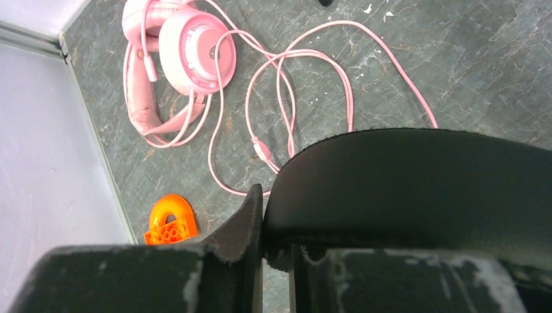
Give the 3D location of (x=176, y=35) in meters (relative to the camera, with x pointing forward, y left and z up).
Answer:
(0.318, 0.119, 0.138)

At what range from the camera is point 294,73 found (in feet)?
1.200

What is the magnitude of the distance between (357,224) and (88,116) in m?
0.630

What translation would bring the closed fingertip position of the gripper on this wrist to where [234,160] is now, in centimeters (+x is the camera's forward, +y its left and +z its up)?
(25.6, 6.4, 1.5)

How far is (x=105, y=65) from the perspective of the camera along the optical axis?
1.705ft

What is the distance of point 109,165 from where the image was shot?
519 mm

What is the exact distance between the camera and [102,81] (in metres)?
0.524

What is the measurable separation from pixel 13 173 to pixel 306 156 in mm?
579

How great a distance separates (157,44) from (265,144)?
197mm

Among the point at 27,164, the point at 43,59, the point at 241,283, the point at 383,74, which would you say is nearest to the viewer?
the point at 241,283

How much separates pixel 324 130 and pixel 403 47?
0.127m

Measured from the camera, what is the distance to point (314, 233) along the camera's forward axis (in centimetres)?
7.3

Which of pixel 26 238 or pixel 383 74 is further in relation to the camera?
pixel 26 238

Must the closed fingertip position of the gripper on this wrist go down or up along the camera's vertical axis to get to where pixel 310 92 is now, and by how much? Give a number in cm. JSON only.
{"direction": "up", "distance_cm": 10.0}

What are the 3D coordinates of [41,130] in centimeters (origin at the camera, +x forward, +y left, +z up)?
(52.5, 45.0, 5.0)

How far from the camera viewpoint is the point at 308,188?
0.079 metres

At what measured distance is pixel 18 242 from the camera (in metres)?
0.420

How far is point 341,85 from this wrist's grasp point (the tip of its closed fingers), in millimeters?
232

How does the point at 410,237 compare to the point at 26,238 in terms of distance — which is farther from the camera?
the point at 26,238

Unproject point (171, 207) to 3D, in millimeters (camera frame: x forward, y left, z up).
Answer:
(439, 170, -79)

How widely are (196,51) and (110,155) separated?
1.024 ft

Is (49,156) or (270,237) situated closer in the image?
(270,237)

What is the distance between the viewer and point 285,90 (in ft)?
1.218

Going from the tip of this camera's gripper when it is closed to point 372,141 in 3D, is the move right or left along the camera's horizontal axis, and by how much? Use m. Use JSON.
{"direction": "right", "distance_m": 0.025}

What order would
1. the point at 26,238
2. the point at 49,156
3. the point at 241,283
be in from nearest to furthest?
the point at 241,283 < the point at 26,238 < the point at 49,156

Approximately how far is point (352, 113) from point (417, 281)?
0.314 m

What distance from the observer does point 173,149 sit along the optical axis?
454mm
